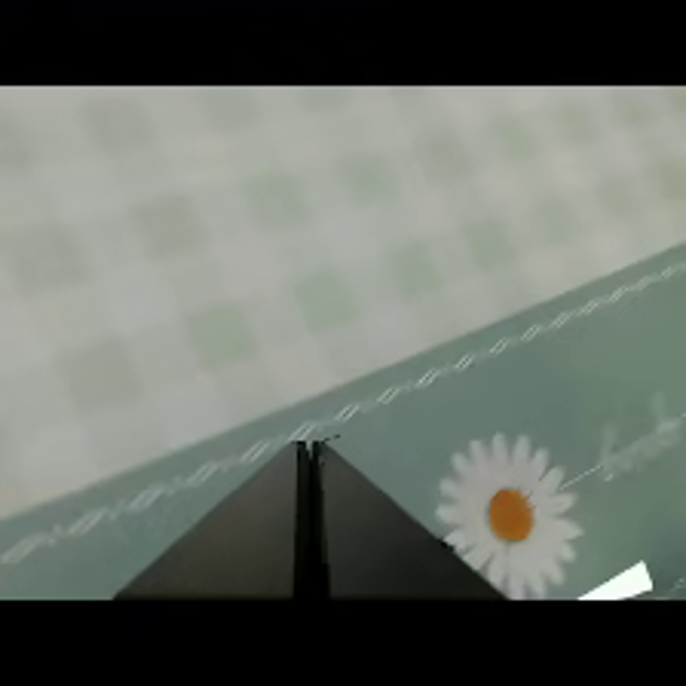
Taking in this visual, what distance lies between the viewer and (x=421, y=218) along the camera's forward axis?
1.801 feet

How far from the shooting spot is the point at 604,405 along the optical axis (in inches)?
22.60

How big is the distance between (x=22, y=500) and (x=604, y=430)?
16.44 inches

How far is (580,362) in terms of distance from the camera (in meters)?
0.576

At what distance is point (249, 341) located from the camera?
0.460m

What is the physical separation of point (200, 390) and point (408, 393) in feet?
0.477

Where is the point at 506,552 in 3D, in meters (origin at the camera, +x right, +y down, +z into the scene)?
(0.127, 0.135, 0.500)

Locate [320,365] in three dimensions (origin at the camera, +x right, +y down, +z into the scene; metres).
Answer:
(0.000, 0.007, 0.476)

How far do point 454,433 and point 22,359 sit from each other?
0.921 feet

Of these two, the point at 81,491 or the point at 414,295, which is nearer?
the point at 81,491

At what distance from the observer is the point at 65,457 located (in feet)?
1.298

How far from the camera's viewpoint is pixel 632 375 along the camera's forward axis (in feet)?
1.958

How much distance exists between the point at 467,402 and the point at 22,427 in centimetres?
29.1

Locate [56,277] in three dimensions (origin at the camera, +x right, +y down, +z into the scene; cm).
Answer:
(-15.0, -4.4, 41.9)

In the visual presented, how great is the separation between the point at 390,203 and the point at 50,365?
26.9cm

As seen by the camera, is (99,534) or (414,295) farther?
(414,295)

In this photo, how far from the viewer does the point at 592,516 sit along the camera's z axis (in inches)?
21.24

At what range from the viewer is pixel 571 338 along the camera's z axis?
0.580 meters

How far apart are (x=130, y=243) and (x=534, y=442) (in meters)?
0.314

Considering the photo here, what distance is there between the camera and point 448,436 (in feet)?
1.655

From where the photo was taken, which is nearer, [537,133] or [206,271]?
[206,271]
